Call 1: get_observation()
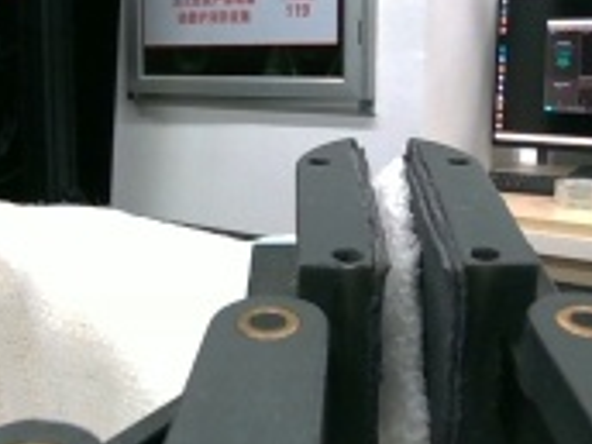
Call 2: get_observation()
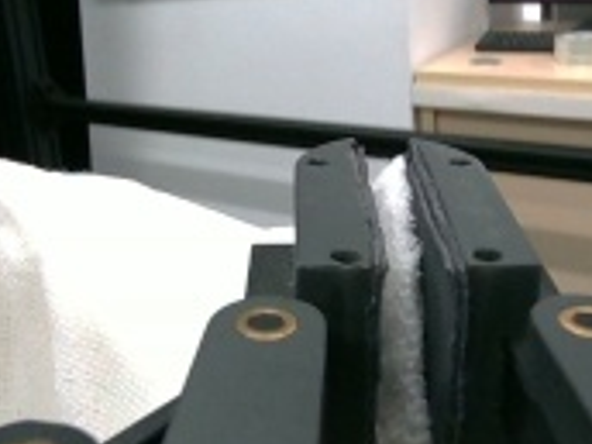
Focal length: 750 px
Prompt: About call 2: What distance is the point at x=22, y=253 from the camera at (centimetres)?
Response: The distance between the lens and the point at x=22, y=253 is 15.4 centimeters.

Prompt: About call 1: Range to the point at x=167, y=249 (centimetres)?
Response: The distance from the camera to the point at x=167, y=249 is 13.6 centimeters.

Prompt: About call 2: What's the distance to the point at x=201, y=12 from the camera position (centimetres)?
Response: The depth at the point at x=201, y=12 is 151.8 centimeters.

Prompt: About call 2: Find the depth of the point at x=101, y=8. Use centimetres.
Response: The point at x=101, y=8 has a depth from the camera of 165.9 centimeters.

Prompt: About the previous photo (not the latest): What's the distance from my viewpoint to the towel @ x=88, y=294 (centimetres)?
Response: The depth at the towel @ x=88, y=294 is 13.2 centimeters.

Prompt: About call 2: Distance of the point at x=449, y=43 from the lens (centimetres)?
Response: The point at x=449, y=43 sits 147.2 centimeters from the camera.

